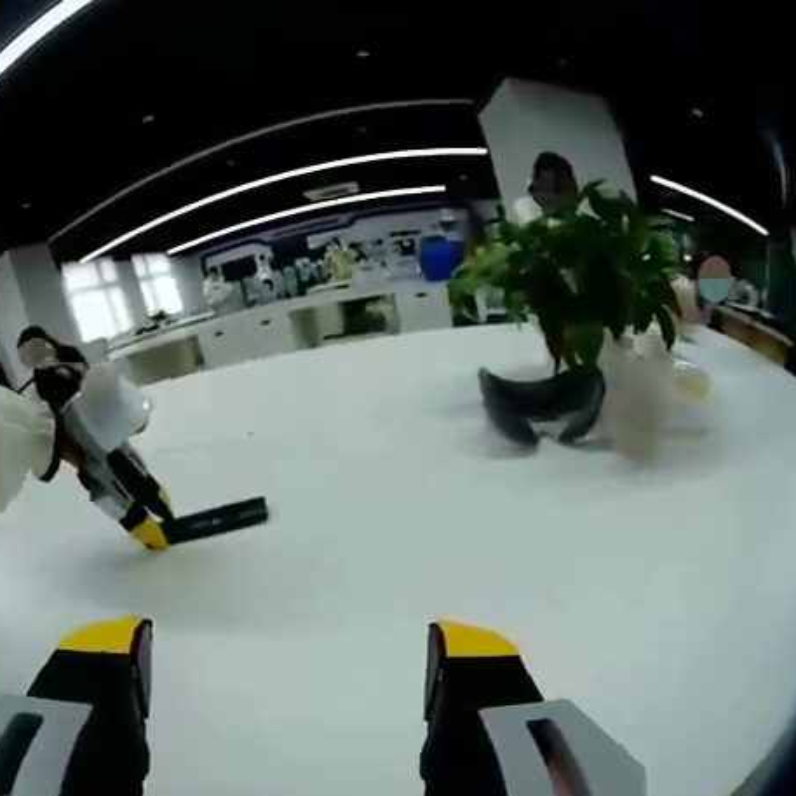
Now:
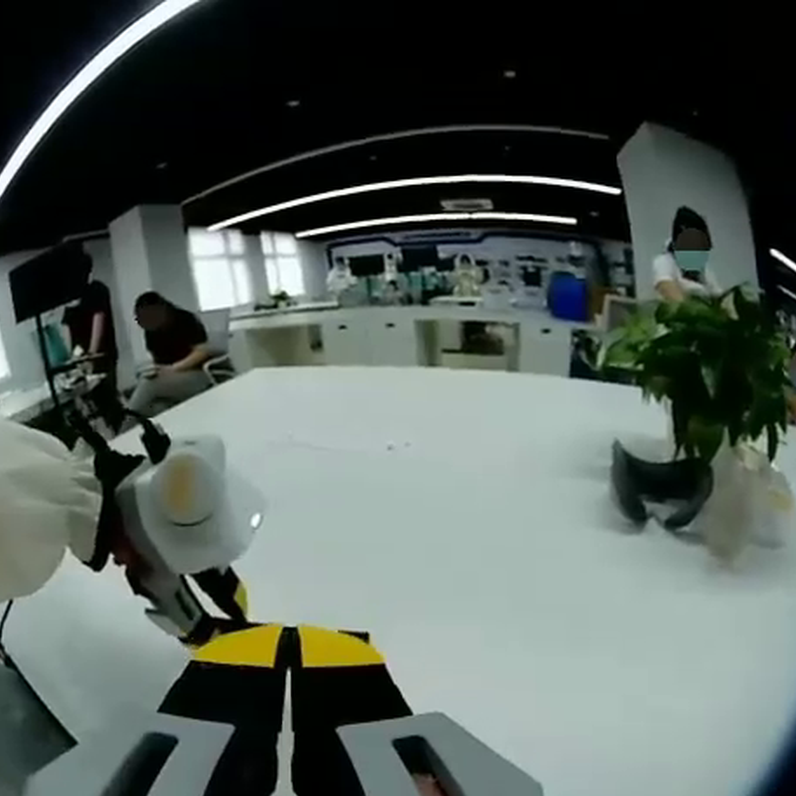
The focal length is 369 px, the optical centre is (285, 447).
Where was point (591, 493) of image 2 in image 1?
[474, 428]
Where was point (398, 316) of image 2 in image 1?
[272, 311]
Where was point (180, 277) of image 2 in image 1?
[58, 315]
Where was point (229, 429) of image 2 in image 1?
hidden
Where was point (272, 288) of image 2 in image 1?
[150, 309]
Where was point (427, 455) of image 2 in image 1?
[291, 431]
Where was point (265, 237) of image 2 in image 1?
[137, 261]
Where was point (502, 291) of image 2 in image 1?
[375, 267]
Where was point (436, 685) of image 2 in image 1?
[314, 660]
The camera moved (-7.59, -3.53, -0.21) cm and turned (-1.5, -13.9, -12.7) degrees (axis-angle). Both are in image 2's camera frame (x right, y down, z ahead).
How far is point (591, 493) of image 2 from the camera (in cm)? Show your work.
Same point in image 1: (474, 428)
Lens distortion: too large to triangulate
Depth ≈ 38.6 cm
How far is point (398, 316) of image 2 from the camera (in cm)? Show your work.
Same point in image 1: (272, 311)
Lens distortion: too large to triangulate
Depth ≈ 241.8 cm
